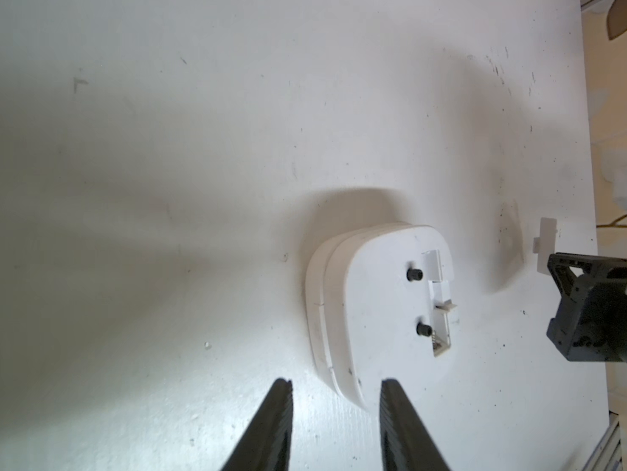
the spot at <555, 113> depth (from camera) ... 36.7 cm.
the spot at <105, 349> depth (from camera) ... 11.7 cm.
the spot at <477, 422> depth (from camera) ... 24.1 cm.
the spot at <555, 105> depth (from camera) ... 36.6 cm.
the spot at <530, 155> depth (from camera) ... 31.8 cm.
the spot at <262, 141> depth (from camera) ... 14.9 cm.
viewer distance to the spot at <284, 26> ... 15.7 cm.
